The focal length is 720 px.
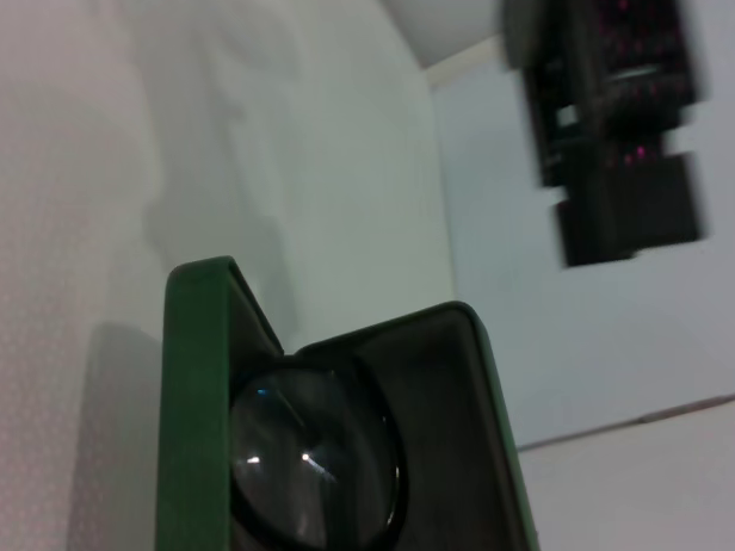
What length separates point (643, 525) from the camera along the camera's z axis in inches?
15.64

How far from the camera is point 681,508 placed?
0.390 m

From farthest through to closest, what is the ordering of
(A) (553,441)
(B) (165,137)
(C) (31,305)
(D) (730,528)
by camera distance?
(A) (553,441), (D) (730,528), (B) (165,137), (C) (31,305)

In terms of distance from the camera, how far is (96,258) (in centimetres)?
22.0

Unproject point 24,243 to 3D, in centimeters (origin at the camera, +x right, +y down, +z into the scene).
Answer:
(-9.3, -0.9, 19.8)

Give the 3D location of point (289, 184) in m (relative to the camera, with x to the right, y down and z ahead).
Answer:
(-0.038, -0.044, 0.351)

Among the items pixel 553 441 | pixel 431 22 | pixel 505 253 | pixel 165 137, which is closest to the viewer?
pixel 165 137

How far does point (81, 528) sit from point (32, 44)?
14.4 centimetres

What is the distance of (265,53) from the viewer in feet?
1.239

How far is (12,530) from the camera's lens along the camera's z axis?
170mm

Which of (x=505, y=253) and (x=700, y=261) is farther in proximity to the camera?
(x=505, y=253)

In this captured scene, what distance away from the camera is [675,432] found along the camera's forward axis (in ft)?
1.348

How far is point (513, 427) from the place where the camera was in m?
0.467

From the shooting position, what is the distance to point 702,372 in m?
0.418

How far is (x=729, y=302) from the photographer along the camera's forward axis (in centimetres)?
42.9

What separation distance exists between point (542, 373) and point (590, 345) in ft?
0.118

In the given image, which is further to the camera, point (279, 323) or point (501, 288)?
point (501, 288)

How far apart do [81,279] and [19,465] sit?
5.7 cm

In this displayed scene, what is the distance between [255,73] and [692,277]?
0.290 metres

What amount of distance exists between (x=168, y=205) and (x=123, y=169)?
0.021 meters

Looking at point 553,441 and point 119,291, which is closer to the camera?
point 119,291

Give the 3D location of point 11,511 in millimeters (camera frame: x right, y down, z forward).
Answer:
(-83, 55, 172)

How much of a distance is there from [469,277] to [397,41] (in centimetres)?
23.7
